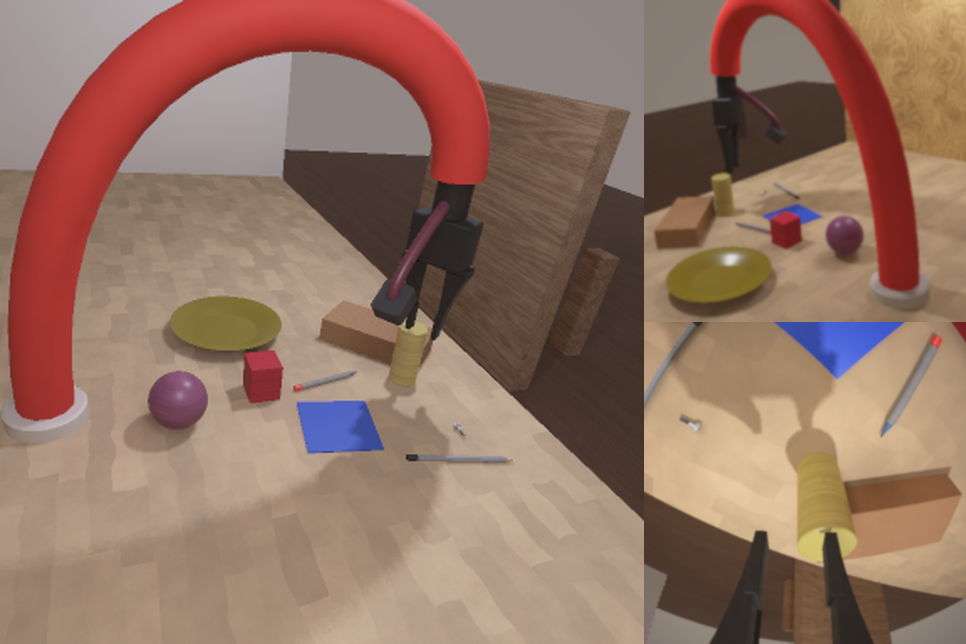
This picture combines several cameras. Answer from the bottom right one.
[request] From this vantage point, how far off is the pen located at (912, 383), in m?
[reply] 0.144
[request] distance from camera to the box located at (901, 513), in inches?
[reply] 7.5
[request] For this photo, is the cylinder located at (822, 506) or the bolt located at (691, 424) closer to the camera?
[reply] cylinder
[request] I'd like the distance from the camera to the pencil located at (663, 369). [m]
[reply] 0.127
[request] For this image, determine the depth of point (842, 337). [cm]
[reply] 12.8
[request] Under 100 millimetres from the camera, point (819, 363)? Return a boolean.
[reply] False
